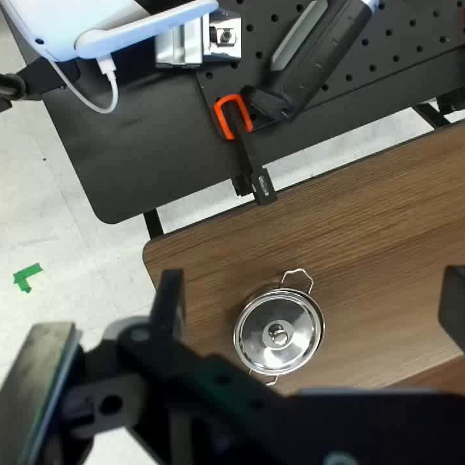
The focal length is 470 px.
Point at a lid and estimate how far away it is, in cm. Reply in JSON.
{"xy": [279, 328], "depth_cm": 53.5}
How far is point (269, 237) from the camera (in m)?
0.535
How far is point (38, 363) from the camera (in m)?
0.101
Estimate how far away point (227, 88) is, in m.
0.473
